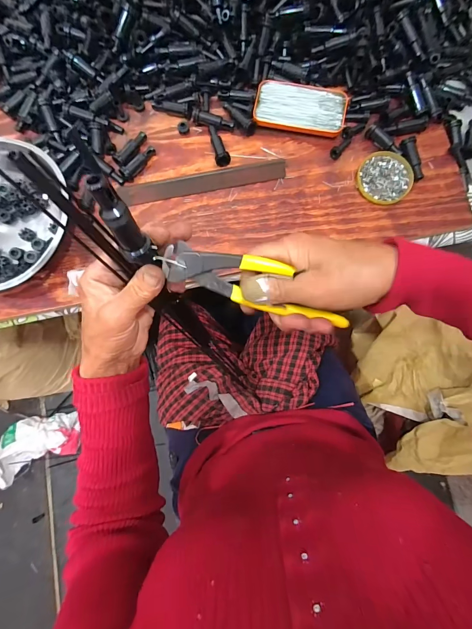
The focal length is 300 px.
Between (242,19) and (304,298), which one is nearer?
(304,298)

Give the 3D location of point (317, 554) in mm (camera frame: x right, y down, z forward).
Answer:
(55, 160, 202)

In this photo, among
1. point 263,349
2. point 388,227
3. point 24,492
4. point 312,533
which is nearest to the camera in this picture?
point 312,533

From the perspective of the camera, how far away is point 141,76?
0.484 m

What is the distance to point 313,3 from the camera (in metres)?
0.451

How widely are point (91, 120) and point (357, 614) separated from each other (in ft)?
2.077

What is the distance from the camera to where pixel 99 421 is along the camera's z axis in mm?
305

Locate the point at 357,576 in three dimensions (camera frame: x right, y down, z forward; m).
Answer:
(0.074, 0.158, 0.182)

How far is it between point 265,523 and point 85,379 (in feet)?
0.650

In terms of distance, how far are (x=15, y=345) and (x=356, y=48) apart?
1033 millimetres

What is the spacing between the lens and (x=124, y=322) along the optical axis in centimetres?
25.5

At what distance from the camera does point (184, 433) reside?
56.7 cm

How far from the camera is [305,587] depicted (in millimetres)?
184

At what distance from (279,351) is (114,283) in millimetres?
374

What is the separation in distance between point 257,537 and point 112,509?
172mm

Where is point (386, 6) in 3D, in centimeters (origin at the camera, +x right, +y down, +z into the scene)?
(23.3, -47.7, 44.7)

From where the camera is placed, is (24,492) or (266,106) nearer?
(266,106)

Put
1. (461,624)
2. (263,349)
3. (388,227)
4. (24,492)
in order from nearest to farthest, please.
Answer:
(461,624) → (388,227) → (263,349) → (24,492)

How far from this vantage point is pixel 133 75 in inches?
19.00

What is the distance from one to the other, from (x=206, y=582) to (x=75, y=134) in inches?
23.08

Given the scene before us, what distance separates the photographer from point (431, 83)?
0.470 metres

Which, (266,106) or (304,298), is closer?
(304,298)

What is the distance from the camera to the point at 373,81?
1.541ft
